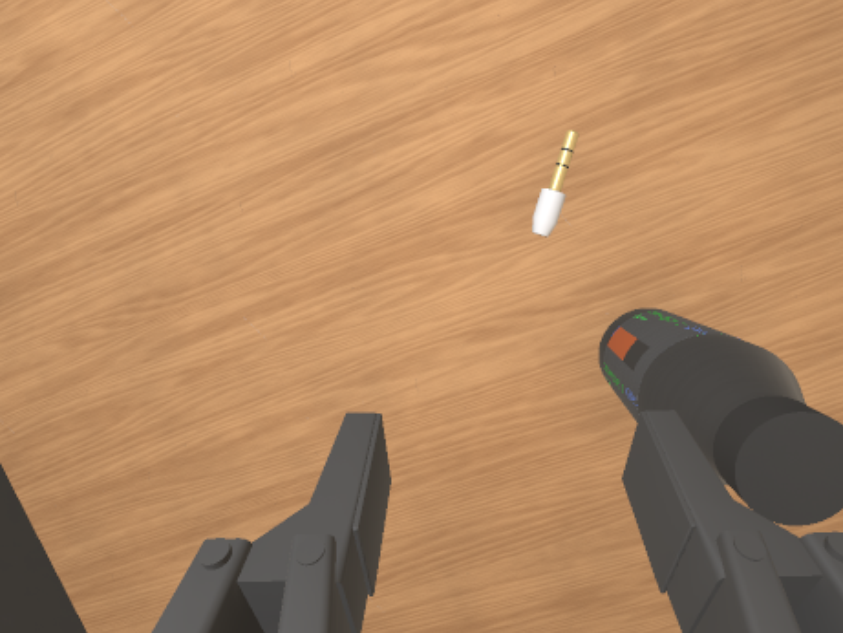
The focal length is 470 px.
Input: Project the fingertip-to-plug located at <553, 198> vector onto the approach axis: how long is it? (Unit: cm) Digits only.
Output: 14.8
Input: Is the gripper's aim off the bottle located at <736, 414> by no more than 3 cm? Return a boolean.
Output: False
Input: my fingertips and the spot at pixel <213, 112>: how far apart? (Unit: cm) Digits only.
Output: 24.8
